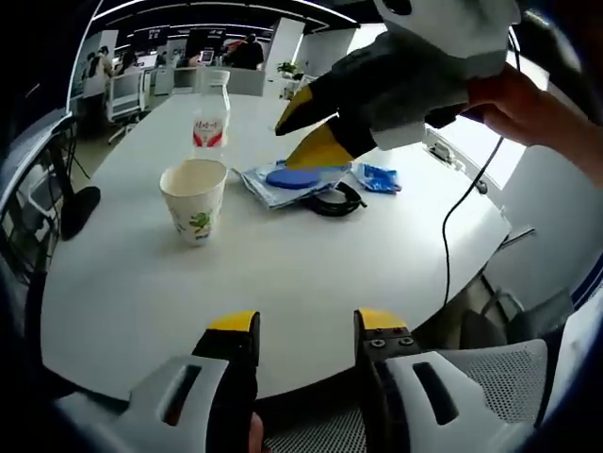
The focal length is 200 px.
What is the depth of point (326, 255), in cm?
25.2
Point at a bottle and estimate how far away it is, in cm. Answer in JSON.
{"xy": [210, 126], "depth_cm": 22.4}
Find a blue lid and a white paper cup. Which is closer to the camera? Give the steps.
Blue lid: at (285, 178), depth ~ 32.1 cm
White paper cup: at (191, 186), depth ~ 19.8 cm
Compare the depths: 19.8 < 32.1
Closer: white paper cup
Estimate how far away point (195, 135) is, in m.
0.23
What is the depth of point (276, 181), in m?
0.31
